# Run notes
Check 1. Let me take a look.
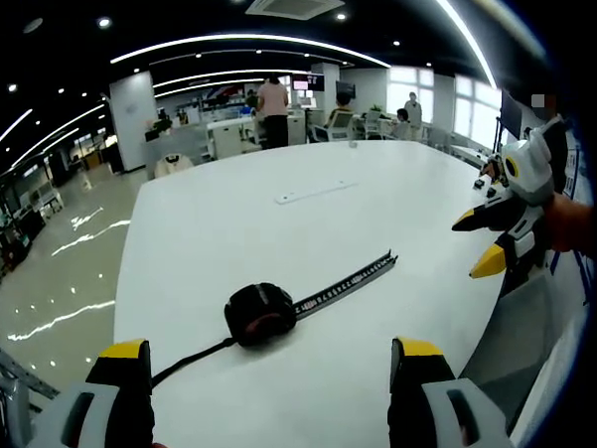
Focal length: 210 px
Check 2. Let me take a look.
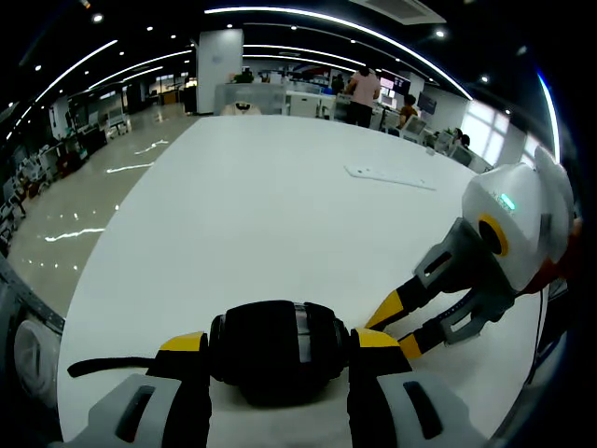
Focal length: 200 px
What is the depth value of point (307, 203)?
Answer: I'd estimate 30.1 cm.
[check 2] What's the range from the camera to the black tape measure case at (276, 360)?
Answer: Roughly 7.3 cm from the viewpoint.
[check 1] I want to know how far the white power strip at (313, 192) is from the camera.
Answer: 65.2 cm from the camera.
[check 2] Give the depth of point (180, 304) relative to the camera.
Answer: I'd say 16.6 cm.
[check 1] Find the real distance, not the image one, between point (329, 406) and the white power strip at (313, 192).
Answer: Around 56.8 cm, point to point.
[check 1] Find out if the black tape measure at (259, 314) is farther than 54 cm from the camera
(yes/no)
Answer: no
